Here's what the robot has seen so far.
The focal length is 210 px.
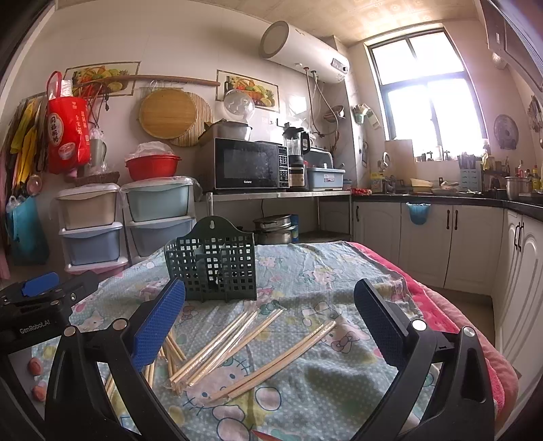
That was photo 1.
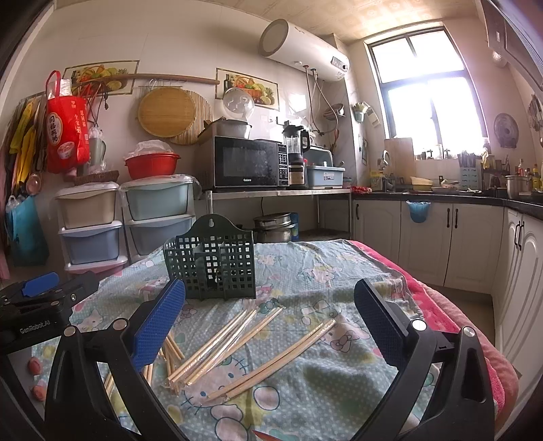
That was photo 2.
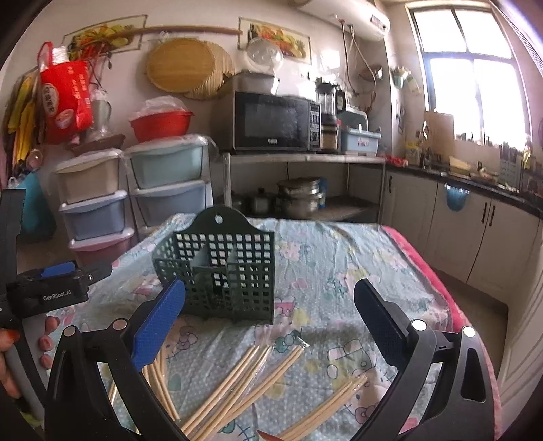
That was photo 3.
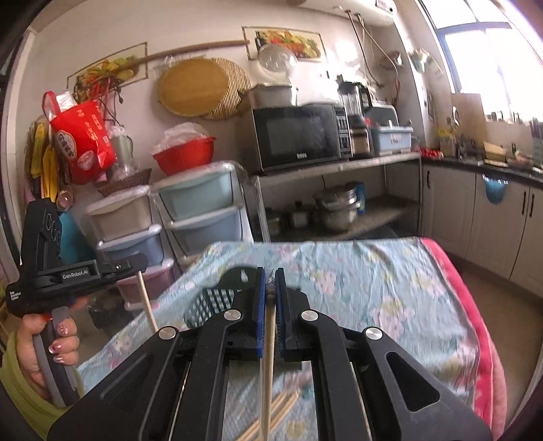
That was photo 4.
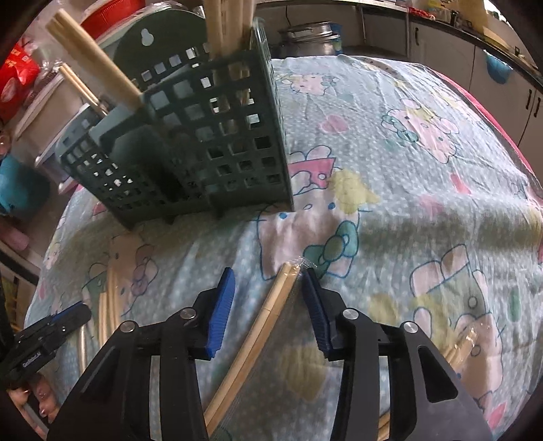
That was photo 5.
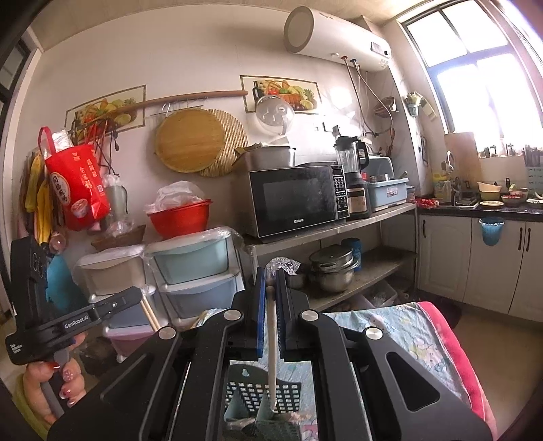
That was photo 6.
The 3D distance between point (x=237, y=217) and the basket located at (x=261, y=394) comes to 33.6 inches.
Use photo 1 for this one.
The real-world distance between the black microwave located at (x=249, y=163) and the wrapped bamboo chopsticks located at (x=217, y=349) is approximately 37.6 inches.
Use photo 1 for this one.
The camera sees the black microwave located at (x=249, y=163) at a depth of 41.6 inches.
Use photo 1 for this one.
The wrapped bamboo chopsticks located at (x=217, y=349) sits 9.1 inches from the camera.
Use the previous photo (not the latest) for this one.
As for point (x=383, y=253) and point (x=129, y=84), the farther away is point (x=383, y=253).
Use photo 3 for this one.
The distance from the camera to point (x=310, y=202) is 41.2 inches.
